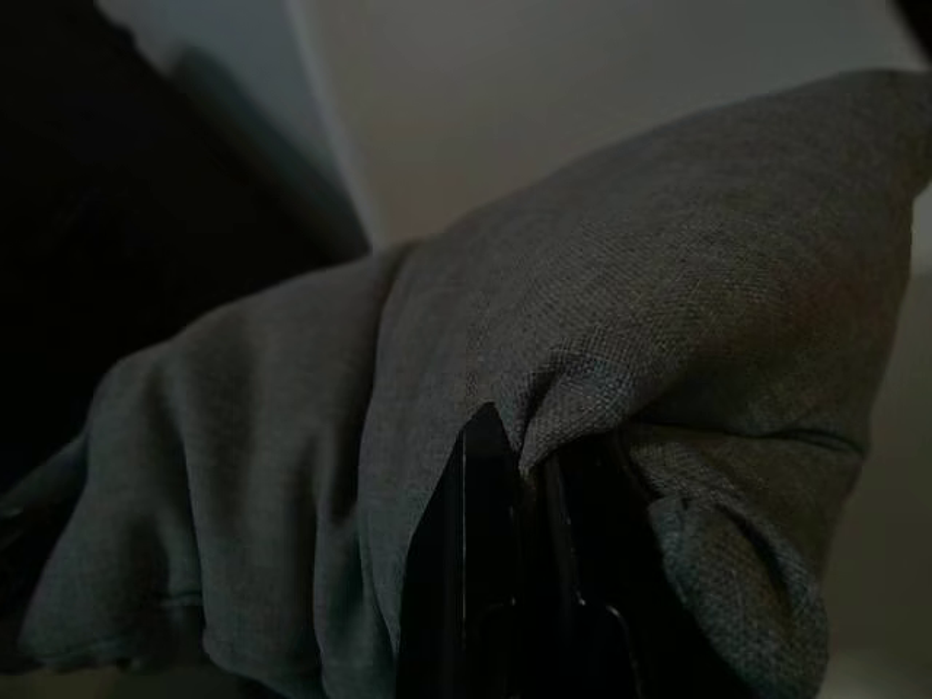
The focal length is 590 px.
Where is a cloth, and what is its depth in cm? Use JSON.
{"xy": [612, 337], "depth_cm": 8.6}
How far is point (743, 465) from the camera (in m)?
0.10
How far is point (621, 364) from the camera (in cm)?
8.4
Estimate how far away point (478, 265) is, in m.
0.15
